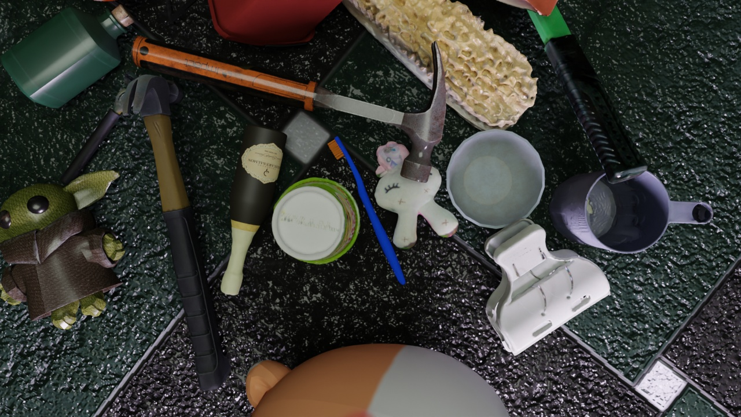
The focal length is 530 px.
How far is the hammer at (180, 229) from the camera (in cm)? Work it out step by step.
Edges: (140, 75), (229, 370)
Real size across the line of sight ≈ 32.3 cm
Apparent size = sqrt((229 - 140)^2 + (370 - 75)^2) = 308 px
Depth = focal length * real size / apparent size = 530 * 32.3 / 308 = 55.6 cm
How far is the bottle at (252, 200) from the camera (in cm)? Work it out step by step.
Edges: (269, 129), (229, 295)
Real size across the line of sight ≈ 18.7 cm
Apparent size = sqrt((269 - 229)^2 + (295 - 129)^2) = 171 px
Depth = focal length * real size / apparent size = 530 * 18.7 / 171 = 58.0 cm
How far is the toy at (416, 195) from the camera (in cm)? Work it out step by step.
Edges: (379, 146), (415, 244)
Real size across the line of sight ≈ 11.5 cm
Apparent size = sqrt((415 - 379)^2 + (244 - 146)^2) = 104 px
Depth = focal length * real size / apparent size = 530 * 11.5 / 104 = 58.6 cm
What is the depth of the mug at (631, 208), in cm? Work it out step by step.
Edges: (549, 212), (712, 212)
Real size across the line of sight ≈ 17.1 cm
Apparent size = 712 - 549 = 163 px
Depth = focal length * real size / apparent size = 530 * 17.1 / 163 = 55.6 cm
